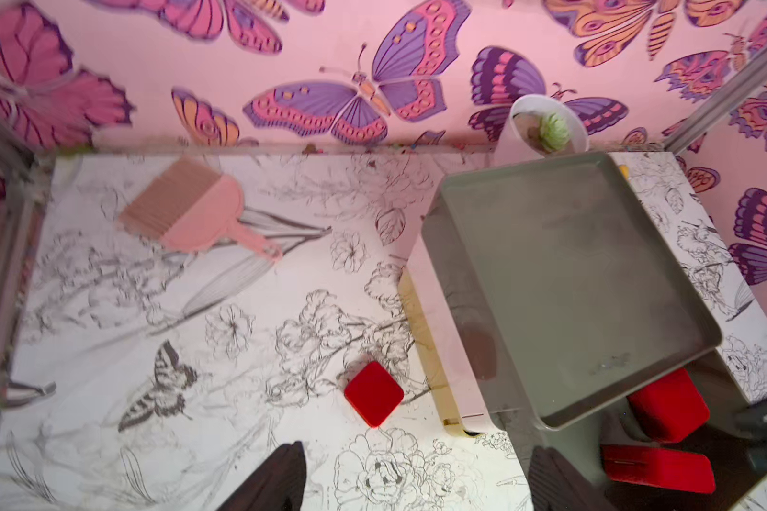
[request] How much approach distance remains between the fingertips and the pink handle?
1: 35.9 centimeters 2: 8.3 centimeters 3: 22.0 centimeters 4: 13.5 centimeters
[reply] 1
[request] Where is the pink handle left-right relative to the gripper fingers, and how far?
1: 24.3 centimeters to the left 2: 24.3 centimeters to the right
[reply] 1
